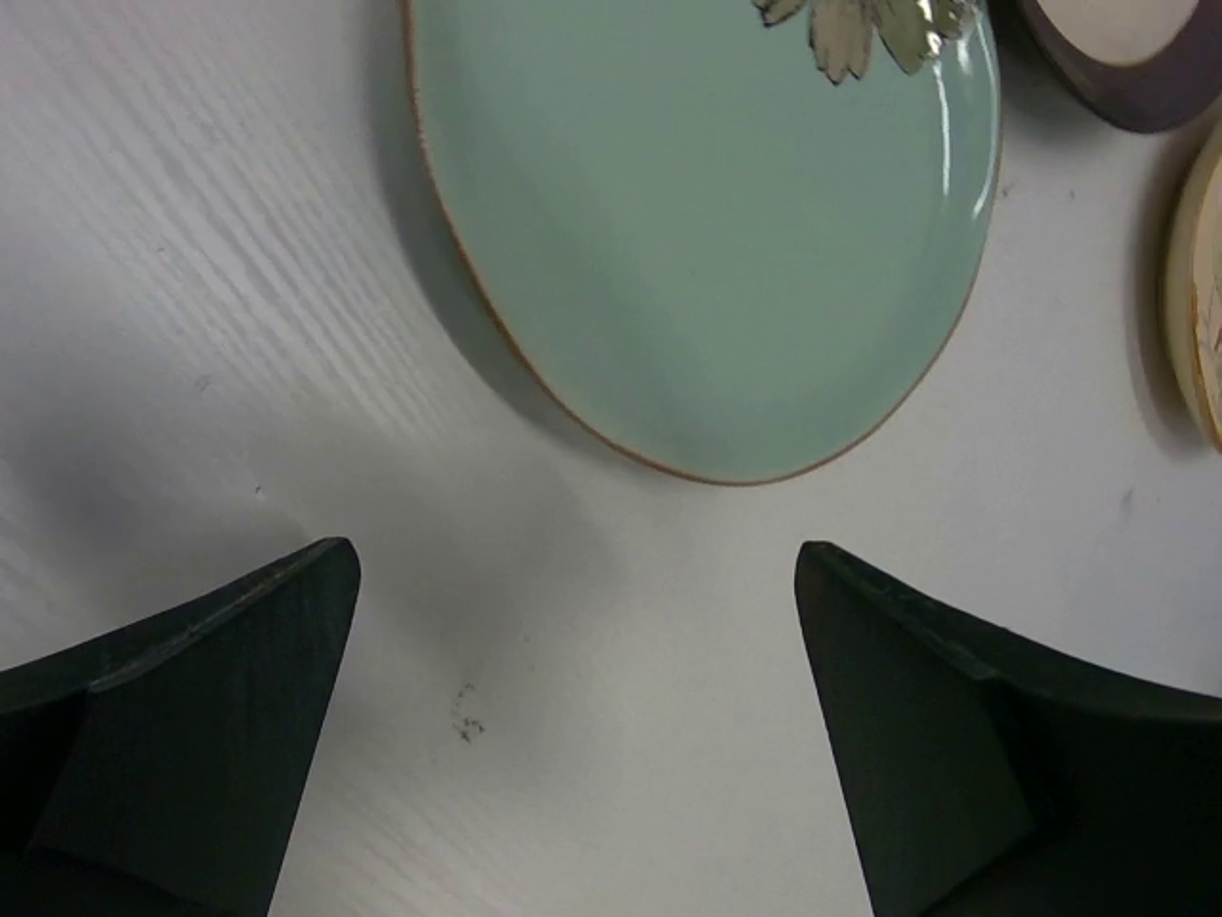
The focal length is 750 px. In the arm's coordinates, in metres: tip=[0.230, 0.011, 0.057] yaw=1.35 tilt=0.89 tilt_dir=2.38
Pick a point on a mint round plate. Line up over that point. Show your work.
Mint round plate: pixel (718, 205)
Spot straight below the gripper: (481, 514)
Offset right in the image ≈ 0.073 m
Offset up in the image ≈ 0.083 m
Image right, in the arm's axes = (cos(yaw), sin(yaw)) = (cos(1.35), sin(1.35)) = (0.219, 0.976)
Image up, in the arm's axes = (-sin(yaw), cos(yaw)) = (-0.976, 0.219)
Move = offset right · image right + offset up · image up = 0.073 · (0.219, 0.976) + 0.083 · (-0.976, 0.219) = (-0.065, 0.089) m
Target = tip + move = (0.230, 0.011) + (-0.065, 0.089) = (0.165, 0.100) m
Distance to move = √((-0.065)² + 0.089²) = 0.110 m
Lined up already (within 0.02 m)? 0.110 ≥ 0.02, so no
